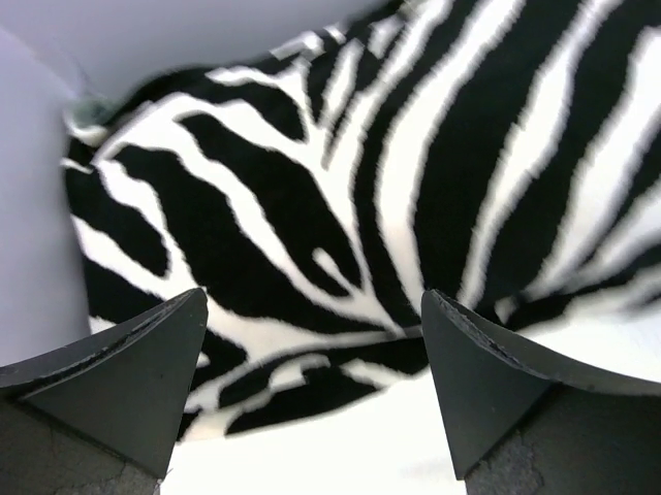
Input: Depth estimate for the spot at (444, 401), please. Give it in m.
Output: Somewhere near 0.120 m.
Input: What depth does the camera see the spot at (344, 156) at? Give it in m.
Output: About 0.289 m.
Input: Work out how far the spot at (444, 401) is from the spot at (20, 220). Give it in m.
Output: Roughly 0.395 m in a straight line.
